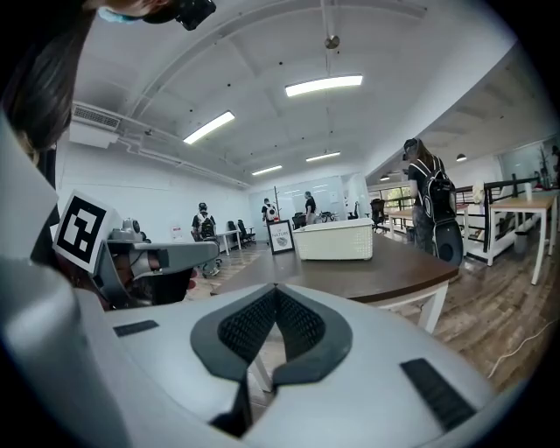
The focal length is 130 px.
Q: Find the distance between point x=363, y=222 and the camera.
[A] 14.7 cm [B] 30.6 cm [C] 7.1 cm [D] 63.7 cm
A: D
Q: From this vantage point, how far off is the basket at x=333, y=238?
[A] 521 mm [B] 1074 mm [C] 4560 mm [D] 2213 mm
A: A
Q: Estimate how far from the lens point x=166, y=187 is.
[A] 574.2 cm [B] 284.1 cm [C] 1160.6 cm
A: B
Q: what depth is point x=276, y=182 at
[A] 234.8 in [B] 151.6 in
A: A
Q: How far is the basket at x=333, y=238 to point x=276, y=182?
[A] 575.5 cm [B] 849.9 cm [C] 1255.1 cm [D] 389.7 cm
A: A
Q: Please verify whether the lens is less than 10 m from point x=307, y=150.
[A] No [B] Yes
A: B
